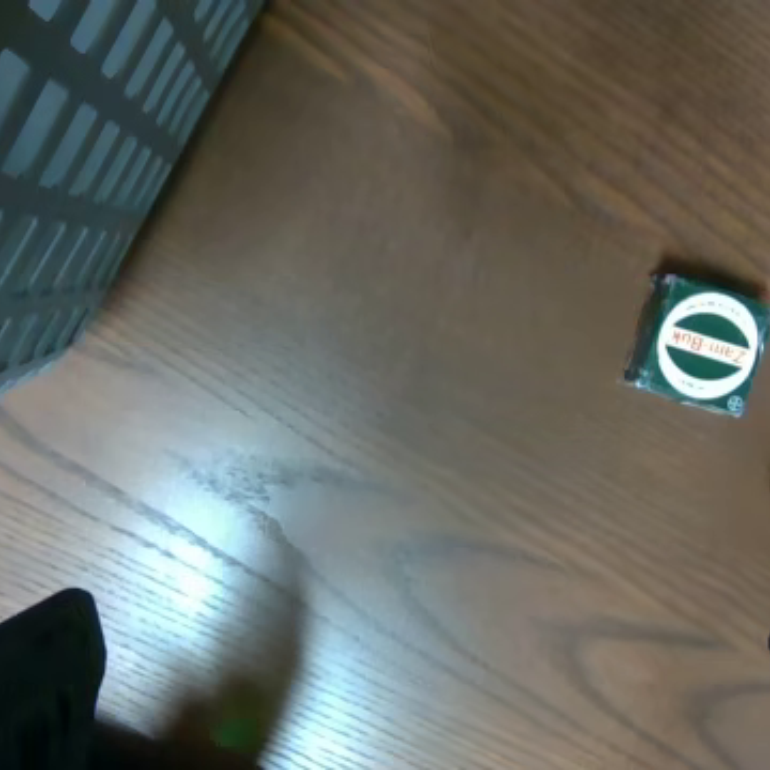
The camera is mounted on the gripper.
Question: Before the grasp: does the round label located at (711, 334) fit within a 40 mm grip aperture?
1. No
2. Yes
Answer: 1

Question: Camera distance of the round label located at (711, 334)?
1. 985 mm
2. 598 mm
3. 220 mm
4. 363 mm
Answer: 4

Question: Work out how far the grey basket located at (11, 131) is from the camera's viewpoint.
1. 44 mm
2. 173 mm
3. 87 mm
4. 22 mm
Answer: 2

